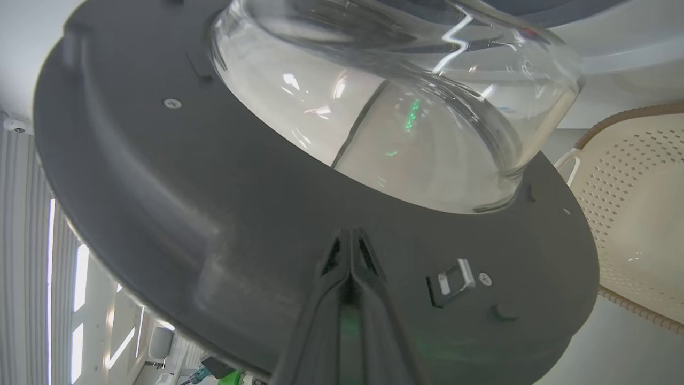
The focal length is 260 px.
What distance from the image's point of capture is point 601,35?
248 mm

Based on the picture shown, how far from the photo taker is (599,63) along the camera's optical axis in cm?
28.0

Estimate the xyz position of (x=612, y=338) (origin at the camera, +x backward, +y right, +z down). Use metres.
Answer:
(-0.377, 0.411, 0.221)

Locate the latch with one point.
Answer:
(451, 280)

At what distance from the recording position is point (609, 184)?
346 millimetres

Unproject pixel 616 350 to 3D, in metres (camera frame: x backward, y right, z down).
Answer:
(-0.366, 0.409, 0.234)

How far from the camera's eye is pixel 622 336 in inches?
14.39

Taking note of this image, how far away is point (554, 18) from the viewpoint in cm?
26.8

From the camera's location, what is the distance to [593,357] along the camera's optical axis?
0.389 m

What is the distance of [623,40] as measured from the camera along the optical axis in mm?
238

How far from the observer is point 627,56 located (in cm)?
25.1
